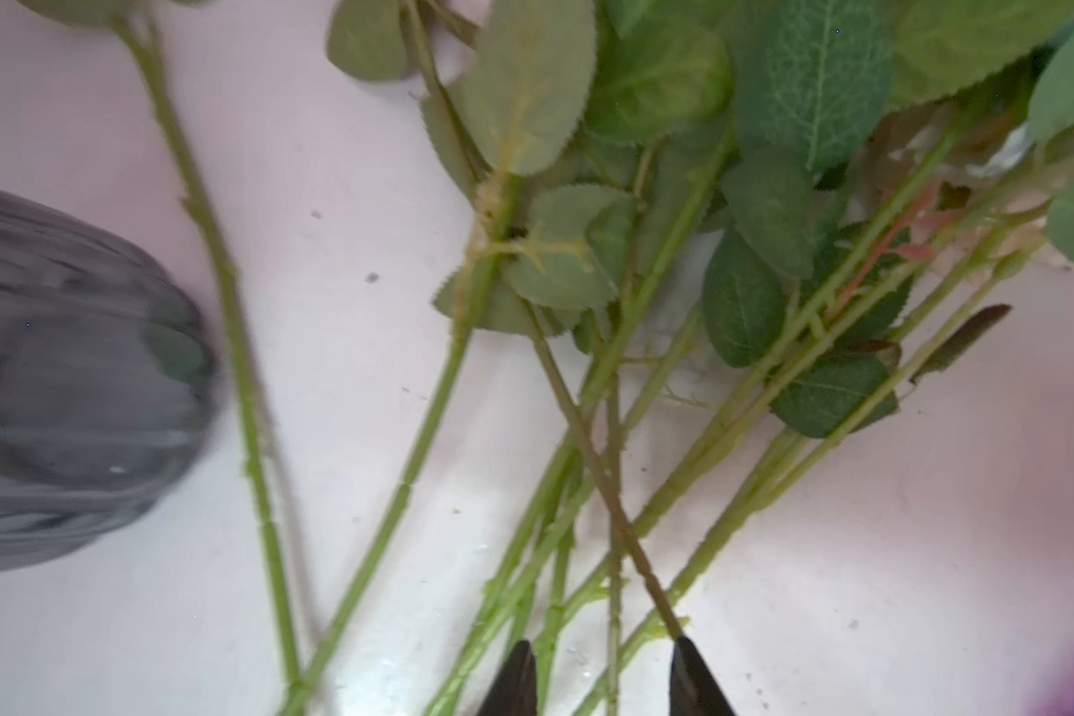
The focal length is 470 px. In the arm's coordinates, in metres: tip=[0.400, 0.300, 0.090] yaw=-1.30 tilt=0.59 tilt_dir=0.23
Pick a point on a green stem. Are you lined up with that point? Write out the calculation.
Green stem: at (146, 55)
Where the gripper would land: (585, 577)
Error right in the picture ≈ -0.167 m
Error up in the picture ≈ 0.186 m
Picture right, in the arm's axes = (cos(yaw), sin(yaw)) = (cos(-1.30), sin(-1.30)) = (0.267, -0.964)
Picture up, in the arm's axes = (-sin(yaw), cos(yaw)) = (0.964, 0.267)
Move = error right · picture right + error up · picture up = -0.167 · (0.267, -0.964) + 0.186 · (0.964, 0.267) = (0.135, 0.211) m
Goal = tip + move = (0.400, 0.300) + (0.135, 0.211) = (0.535, 0.511) m
Distance to move = √(0.135² + 0.211²) = 0.250 m
Lined up (within 0.02 m)? 0.250 ≥ 0.02, so no
